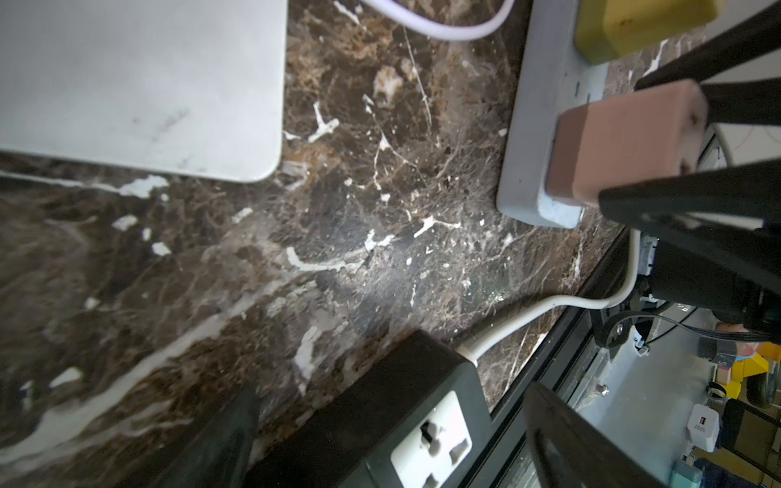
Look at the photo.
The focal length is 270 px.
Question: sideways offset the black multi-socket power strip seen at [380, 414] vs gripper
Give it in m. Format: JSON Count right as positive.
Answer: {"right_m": -0.003}

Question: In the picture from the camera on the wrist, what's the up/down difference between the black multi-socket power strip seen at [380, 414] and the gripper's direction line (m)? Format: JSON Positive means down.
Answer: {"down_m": 0.014}

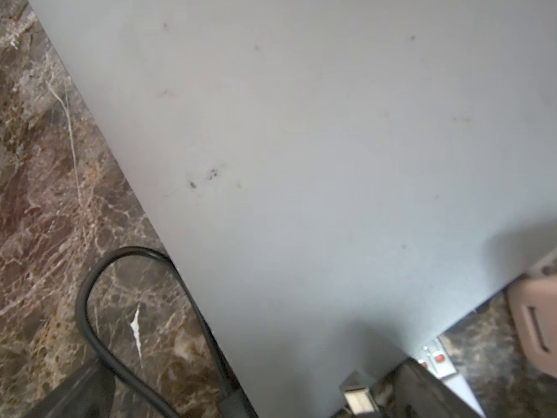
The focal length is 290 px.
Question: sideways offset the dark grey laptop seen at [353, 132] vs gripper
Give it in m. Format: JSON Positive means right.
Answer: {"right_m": 0.037}

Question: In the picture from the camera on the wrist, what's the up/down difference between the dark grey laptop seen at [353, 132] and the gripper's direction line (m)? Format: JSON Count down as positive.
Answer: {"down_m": -0.065}

